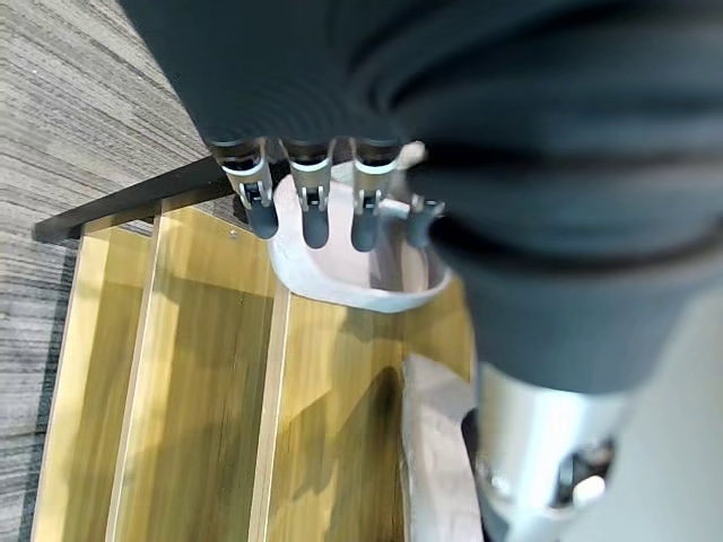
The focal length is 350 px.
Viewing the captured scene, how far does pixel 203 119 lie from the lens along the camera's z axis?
0.080 metres

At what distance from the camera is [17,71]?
1.481ft

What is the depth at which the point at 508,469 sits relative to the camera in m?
0.099

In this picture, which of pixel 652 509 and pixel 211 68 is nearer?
pixel 211 68

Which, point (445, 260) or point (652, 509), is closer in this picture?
point (445, 260)

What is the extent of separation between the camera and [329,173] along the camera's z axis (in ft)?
0.511

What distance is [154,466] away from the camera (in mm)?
338

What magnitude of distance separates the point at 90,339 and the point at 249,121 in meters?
0.501

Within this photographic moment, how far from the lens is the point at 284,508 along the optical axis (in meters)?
0.231

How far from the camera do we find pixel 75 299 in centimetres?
43.0

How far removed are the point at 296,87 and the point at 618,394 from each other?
87mm

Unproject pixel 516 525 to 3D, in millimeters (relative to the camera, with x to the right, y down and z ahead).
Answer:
(47, 76, 114)

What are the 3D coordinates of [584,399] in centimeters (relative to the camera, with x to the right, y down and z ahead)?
(4.4, 2.2, 7.3)

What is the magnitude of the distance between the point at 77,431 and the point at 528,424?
0.545 meters

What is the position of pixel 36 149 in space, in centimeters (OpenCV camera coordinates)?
(-45.0, -19.1, 46.9)

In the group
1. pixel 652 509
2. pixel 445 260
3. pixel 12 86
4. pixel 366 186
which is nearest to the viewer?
pixel 445 260

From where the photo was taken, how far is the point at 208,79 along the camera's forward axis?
0.208 feet

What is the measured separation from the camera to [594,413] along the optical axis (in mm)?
76

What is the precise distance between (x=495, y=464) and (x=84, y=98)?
2.289 ft

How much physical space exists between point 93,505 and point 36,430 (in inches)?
5.24

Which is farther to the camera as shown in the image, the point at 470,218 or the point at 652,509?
the point at 652,509

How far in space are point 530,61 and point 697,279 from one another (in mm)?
48

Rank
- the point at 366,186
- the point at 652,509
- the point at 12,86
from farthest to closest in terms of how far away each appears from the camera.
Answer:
the point at 12,86 > the point at 652,509 > the point at 366,186
